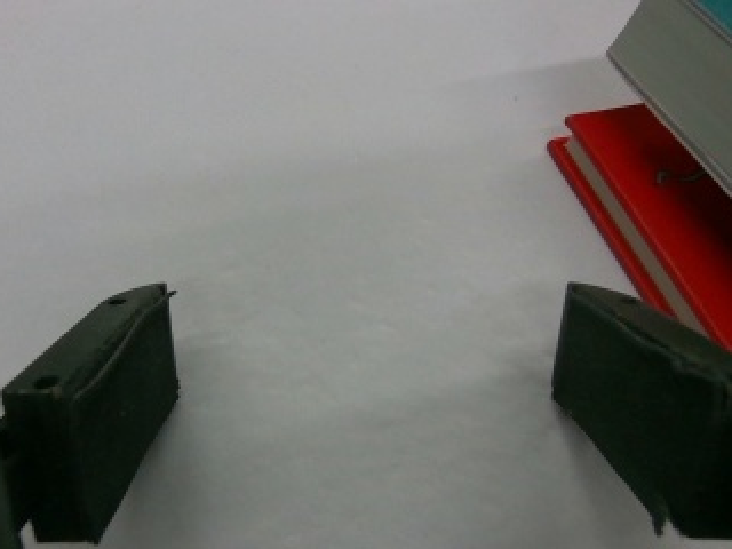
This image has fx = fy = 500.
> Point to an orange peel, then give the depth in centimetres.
The camera can't see the orange peel from here.
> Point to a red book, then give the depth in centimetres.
x=678, y=241, 11.2 cm
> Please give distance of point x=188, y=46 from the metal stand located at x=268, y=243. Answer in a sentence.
No metal stand in view, so I can't say.
